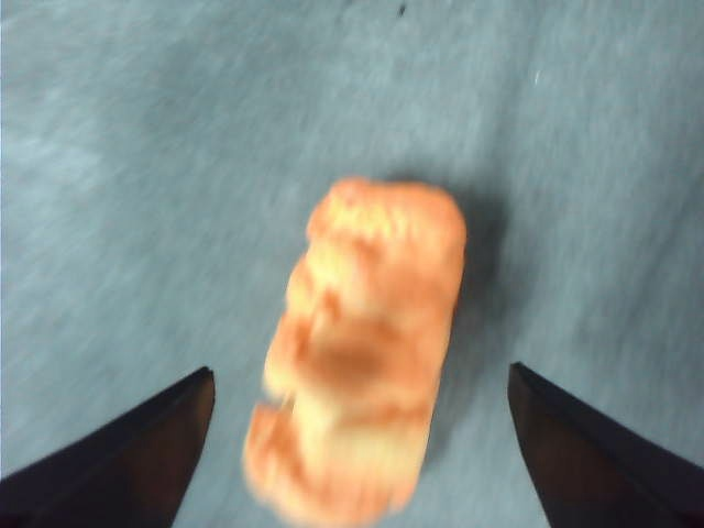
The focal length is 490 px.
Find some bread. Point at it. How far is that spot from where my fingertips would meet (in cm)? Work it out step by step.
Where the fingertips would meet: at (364, 381), depth: about 12.3 cm
Bread: at (333, 457), depth: about 14.5 cm
Ahead = object depth - fingertip depth = 14.5 - 12.3 = 2.2 cm
Right of the fingertips: about -0.9 cm
Down from the fingertips: about 2.7 cm
Straight-line distance = sqrt(ahead^2 + right^2 + down^2) = sqrt(2.2^2 + (-0.9)^2 + 2.7^2) = 3.6 cm
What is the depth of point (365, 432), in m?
0.14
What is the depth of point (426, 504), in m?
0.17
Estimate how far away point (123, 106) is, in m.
0.24
